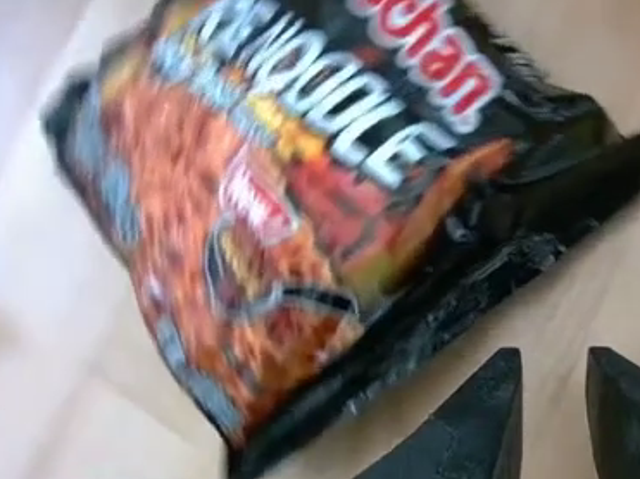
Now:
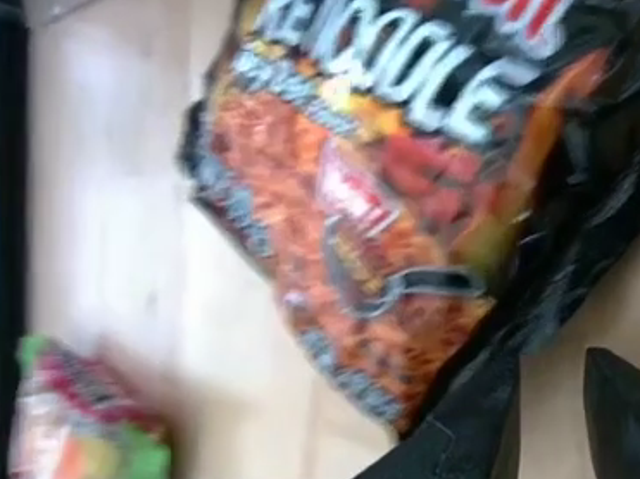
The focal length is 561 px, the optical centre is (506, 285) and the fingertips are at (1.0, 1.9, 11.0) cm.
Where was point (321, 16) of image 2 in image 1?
[264, 38]
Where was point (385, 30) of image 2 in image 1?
[327, 69]
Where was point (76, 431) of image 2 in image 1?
out of view
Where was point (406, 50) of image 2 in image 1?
[343, 92]
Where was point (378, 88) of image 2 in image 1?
[308, 116]
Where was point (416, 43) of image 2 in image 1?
[354, 89]
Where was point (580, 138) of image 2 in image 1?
[477, 205]
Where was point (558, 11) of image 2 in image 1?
[481, 101]
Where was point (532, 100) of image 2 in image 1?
[444, 164]
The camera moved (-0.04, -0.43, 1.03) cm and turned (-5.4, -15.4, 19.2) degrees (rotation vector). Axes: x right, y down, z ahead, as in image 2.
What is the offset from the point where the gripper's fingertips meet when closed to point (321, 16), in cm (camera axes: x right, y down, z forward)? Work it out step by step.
In image 1: (264, 38)
Lens distortion: too large to triangulate
Depth ≈ 12.1 cm
Right of the camera = (x - centre x) × depth / focal length = (321 - 506) × 12.1 / 561 = -4.0 cm
Down from the camera = (y - centre y) × depth / focal length = (16 - 285) × 12.1 / 561 = -5.8 cm
From the fingertips = (right, down, depth) - fingertips = (-4.0, -5.8, 12.1) - (1.0, 1.9, 11.0) = (-5.0, -7.7, 1.1) cm
Between the fingers? no
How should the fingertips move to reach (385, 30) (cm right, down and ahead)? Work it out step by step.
In image 1: (327, 69)
Lens distortion: too large to triangulate
Depth ≈ 11.1 cm
Right of the camera = (x - centre x) × depth / focal length = (385 - 506) × 11.1 / 561 = -2.4 cm
Down from the camera = (y - centre y) × depth / focal length = (30 - 285) × 11.1 / 561 = -5.0 cm
From the fingertips = (right, down, depth) - fingertips = (-2.4, -5.0, 11.1) - (1.0, 1.9, 11.0) = (-3.4, -6.9, 0.1) cm
Between the fingers? no
